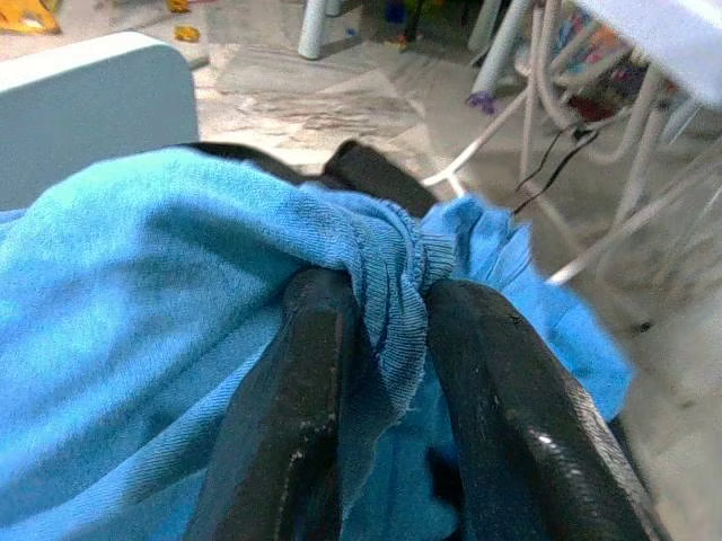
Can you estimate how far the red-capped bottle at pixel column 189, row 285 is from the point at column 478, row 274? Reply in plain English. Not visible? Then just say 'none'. none
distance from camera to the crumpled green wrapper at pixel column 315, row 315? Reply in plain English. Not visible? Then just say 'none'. none
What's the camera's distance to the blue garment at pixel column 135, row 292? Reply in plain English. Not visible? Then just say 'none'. Depth: 3.6 inches.
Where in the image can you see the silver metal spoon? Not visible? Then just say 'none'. none
